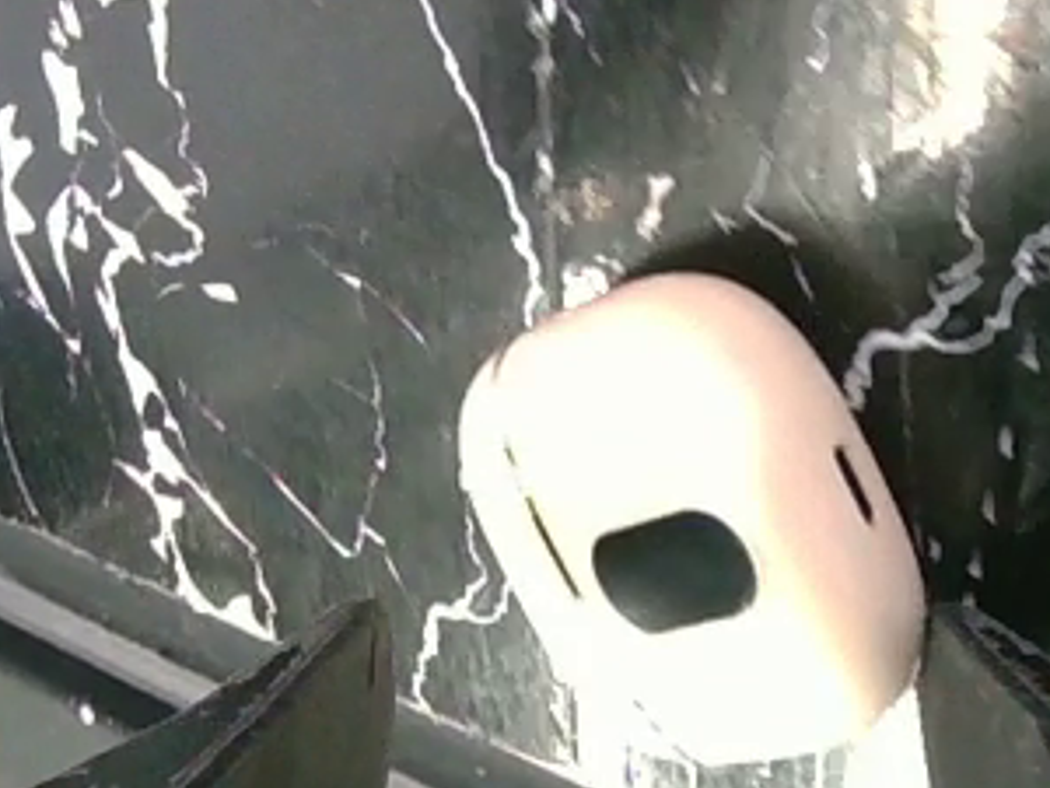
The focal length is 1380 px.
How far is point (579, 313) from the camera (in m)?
0.140
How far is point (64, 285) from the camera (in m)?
0.216
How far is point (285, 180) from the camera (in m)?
0.177
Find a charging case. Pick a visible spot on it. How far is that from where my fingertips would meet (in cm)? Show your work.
Where the fingertips would meet: at (645, 638), depth ≈ 14.9 cm
Charging case: at (673, 488), depth ≈ 13.3 cm
Forward = object depth - fingertip depth = 13.3 - 14.9 = -1.6 cm
Right of the fingertips ≈ 0.3 cm
Down from the fingertips ≈ -1.7 cm
Total distance = √(forward² + right² + down²) = √((-1.6)² + 0.3² + (-1.7)²) = 2.4 cm
